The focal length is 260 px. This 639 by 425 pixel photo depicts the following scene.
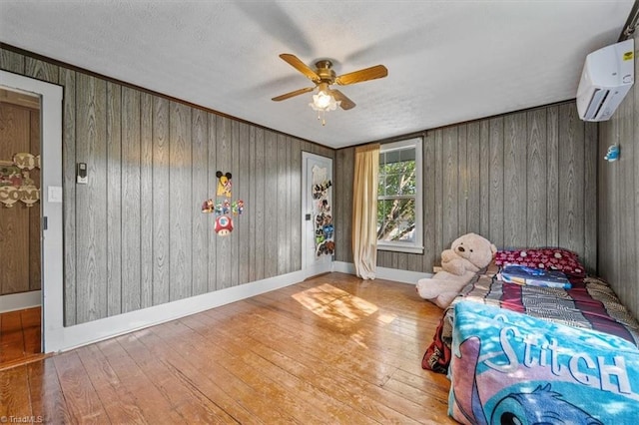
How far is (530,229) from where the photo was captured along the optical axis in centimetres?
317

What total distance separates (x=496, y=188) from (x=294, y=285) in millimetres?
3181

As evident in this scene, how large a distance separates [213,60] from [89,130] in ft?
4.26

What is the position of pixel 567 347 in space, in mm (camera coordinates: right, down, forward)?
(1148, 626, 1200)

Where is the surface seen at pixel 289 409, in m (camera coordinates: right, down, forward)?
(-0.18, 1.16, 1.52)

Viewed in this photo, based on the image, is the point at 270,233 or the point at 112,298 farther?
the point at 270,233

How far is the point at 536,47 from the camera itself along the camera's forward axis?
6.44 feet

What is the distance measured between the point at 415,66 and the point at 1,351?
4.13 metres

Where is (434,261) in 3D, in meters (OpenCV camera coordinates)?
(1.74, 0.74, 3.91)

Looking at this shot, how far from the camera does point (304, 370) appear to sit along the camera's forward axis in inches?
74.5

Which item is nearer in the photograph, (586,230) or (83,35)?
(83,35)

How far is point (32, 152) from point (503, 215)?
19.5 feet

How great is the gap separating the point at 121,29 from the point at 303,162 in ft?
9.50

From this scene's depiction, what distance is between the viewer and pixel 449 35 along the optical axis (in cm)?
181

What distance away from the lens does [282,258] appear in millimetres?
4074

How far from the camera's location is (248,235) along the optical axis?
3594 millimetres

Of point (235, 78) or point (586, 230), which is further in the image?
point (586, 230)

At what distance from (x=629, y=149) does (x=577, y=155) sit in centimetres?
139

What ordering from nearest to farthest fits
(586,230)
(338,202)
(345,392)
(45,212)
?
(345,392) → (45,212) → (586,230) → (338,202)

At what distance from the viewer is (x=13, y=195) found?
3.10 m

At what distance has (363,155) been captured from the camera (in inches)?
182

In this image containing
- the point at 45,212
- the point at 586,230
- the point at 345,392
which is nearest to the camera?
the point at 345,392

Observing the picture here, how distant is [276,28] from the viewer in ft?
5.73
